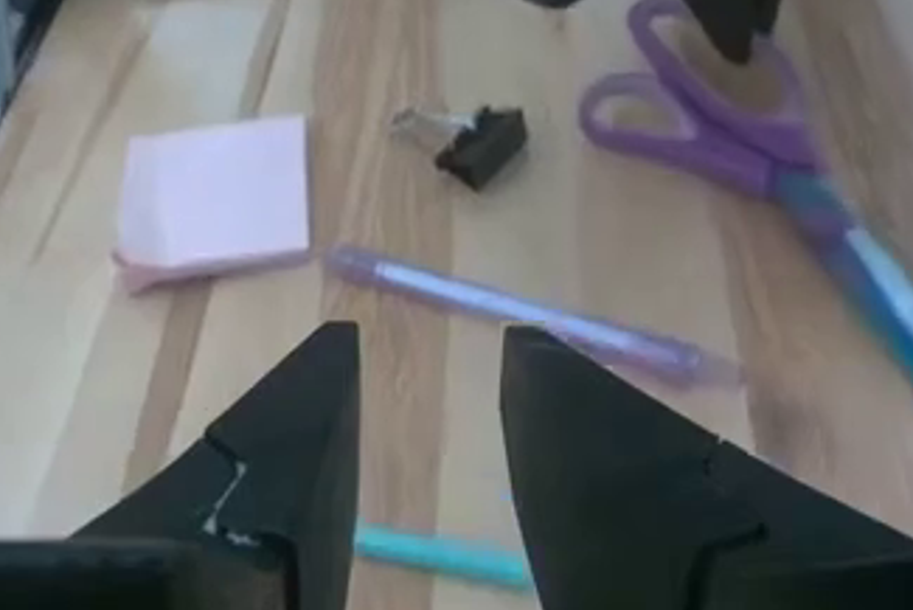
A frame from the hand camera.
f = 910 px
(1) Sweeping the small black clip at (476, 141) away from the purple scissors at (731, 144) means moving it which way in the image, right or left?
Solution: Left
(2) Mirror the photo across its vertical centre line. From the purple scissors at (731, 144), which way is the small black clip at (476, 141) now, right or left?
Solution: Right
